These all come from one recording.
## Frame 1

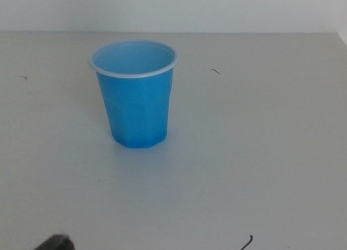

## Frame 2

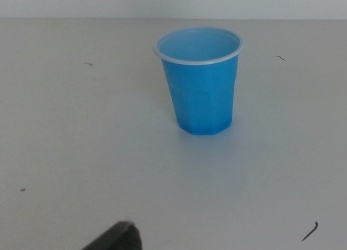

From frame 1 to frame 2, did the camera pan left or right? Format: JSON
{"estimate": "left"}
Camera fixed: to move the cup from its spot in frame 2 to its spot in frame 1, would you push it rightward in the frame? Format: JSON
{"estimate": "no"}
